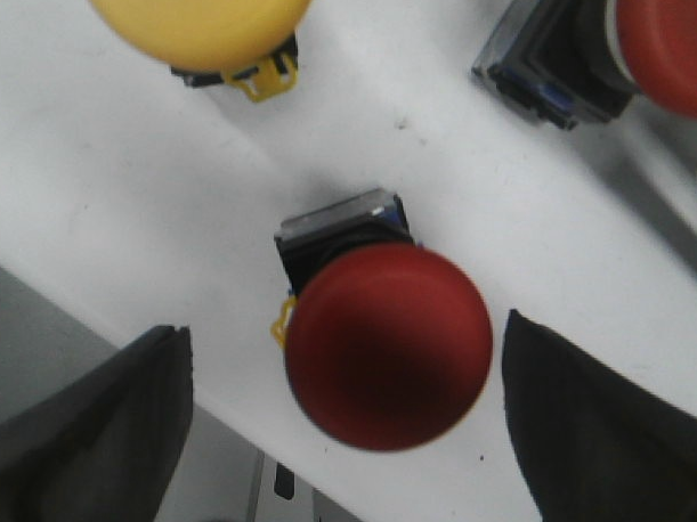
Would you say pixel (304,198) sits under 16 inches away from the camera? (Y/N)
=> Y
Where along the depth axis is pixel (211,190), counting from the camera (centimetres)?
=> 16.4 centimetres
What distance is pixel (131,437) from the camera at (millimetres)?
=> 89 millimetres
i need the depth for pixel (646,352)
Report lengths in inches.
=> 7.7 inches
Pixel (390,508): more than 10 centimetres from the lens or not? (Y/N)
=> Y
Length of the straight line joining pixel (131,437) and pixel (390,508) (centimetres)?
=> 13.3 centimetres
